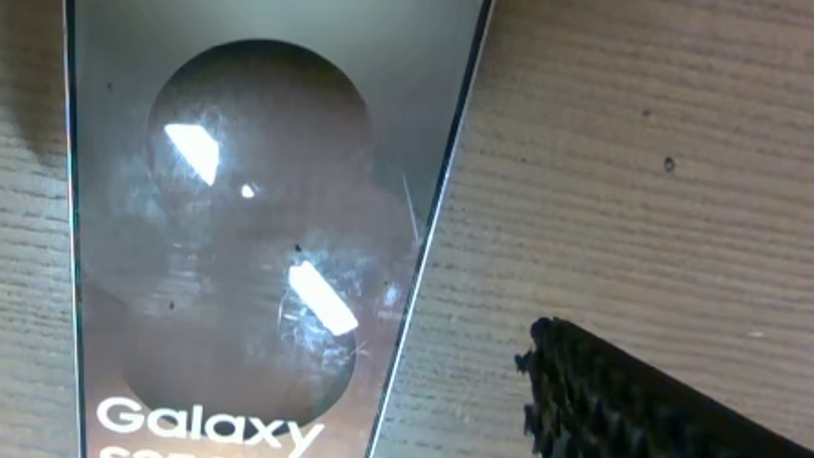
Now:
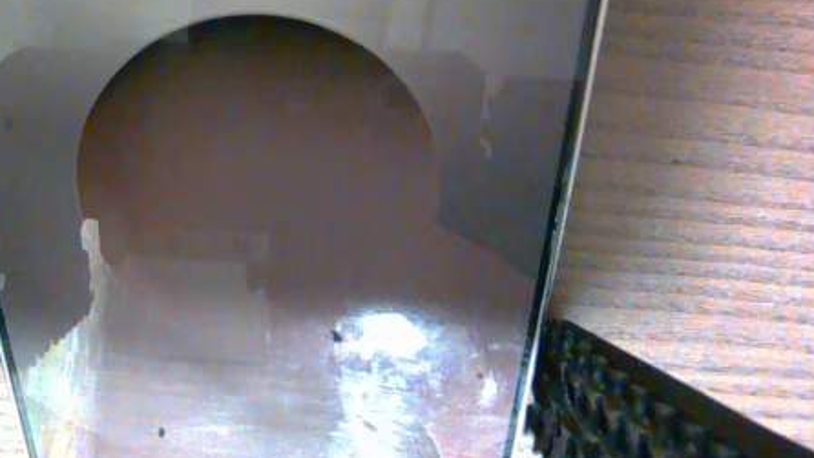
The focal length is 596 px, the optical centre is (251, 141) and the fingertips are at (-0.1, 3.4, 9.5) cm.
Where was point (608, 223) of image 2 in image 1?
[477, 195]
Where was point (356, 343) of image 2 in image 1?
[309, 254]
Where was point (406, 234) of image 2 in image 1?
[347, 185]
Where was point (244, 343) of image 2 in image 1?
[236, 247]
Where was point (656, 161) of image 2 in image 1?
[511, 158]
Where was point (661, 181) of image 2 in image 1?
[513, 171]
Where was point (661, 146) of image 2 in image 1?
[515, 149]
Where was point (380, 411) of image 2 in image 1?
[320, 302]
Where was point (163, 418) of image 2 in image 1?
[174, 296]
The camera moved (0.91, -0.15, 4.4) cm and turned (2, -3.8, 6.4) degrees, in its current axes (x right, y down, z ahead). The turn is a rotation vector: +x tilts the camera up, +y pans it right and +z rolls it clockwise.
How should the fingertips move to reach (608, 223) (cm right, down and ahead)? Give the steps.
In image 1: (477, 195)
Lens distortion: small
Corrected for the turn = (477, 195) rotated by (-2, 3.8, -6.4) degrees = (530, 189)
Shift in x = 530 - 608 = -78 px
Pixels from centre = 530 - 251 = 279 px
Depth = (focal length * move right - pixels from centre * move ahead) / shift = (596 * 0.91 - 279 * 4.4) / (-78) = (542.36 - 1227.6) / (-78) = -685.24 / (-78) = 8.8 cm
Right of the camera = (x - centre x) * depth / focal length = (608 - 251) * 8.8 / 596 = 5.3 cm
Down from the camera = (y - centre y) * depth / focal length = (223 - 141) * 8.8 / 596 = 1.2 cm
Offset = (right, down, depth) - fingertips = (5.3, 1.2, 8.8) - (-0.1, 3.4, 9.5) = (5.4, -2.2, -0.7) cm
Between the fingers? no
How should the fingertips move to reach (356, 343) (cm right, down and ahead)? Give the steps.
In image 1: (309, 254)
Lens distortion: small
Corrected for the turn = (309, 254) rotated by (-2, 3.8, -6.4) degrees = (363, 267)
Shift in y = 267 - 343 = -76 px
Pixels from centre = 267 - 141 = 126 px
Depth = (focal length * move down - pixels from centre * move ahead) / shift = (596 * (-0.15) - 126 * 4.4) / (-76) = (-89.4 - 554.4) / (-76) = -643.8 / (-76) = 8.5 cm
Right of the camera = (x - centre x) * depth / focal length = (356 - 251) * 8.5 / 596 = 1.5 cm
Down from the camera = (y - centre y) * depth / focal length = (343 - 141) * 8.5 / 596 = 2.9 cm
Offset = (right, down, depth) - fingertips = (1.5, 2.9, 8.5) - (-0.1, 3.4, 9.5) = (1.6, -0.5, -1.0) cm
Between the fingers? yes
